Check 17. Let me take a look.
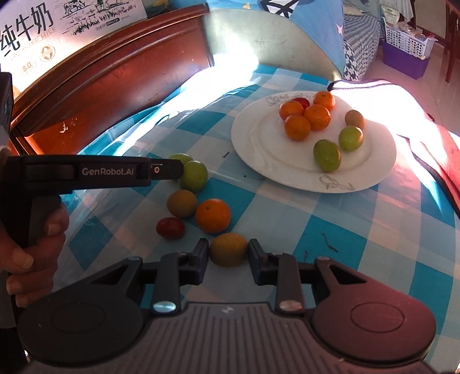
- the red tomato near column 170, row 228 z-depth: 18 centimeters
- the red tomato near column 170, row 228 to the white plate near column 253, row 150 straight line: 12 centimeters
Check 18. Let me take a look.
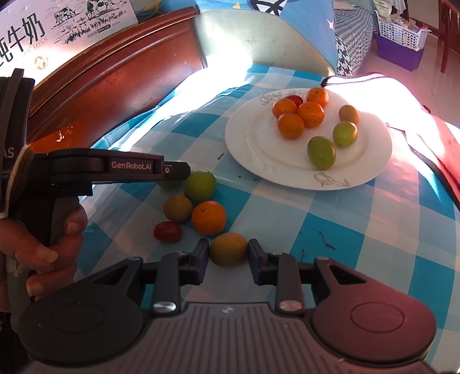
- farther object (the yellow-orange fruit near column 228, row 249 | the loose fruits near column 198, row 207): the loose fruits
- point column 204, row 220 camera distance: 18 centimeters
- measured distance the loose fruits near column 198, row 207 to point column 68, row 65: 31 centimeters
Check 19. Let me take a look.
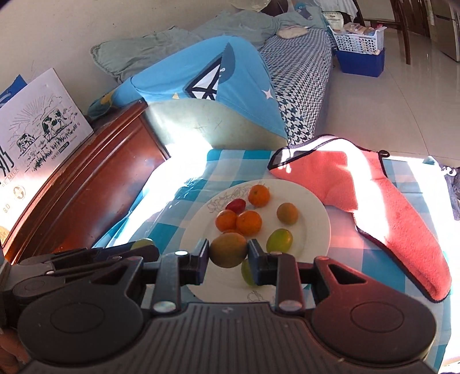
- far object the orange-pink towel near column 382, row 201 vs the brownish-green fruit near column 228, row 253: the orange-pink towel
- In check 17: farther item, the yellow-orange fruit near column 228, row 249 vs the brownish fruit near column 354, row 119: the brownish fruit
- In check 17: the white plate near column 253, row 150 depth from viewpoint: 23 centimeters
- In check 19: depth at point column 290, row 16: 121 centimeters
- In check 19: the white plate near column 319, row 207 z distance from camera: 26 centimeters
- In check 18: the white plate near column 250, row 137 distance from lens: 25 centimeters
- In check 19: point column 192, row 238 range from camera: 31 centimeters
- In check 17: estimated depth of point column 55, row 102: 23 centimeters
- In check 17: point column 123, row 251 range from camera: 20 centimeters
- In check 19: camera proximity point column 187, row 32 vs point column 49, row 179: point column 49, row 179
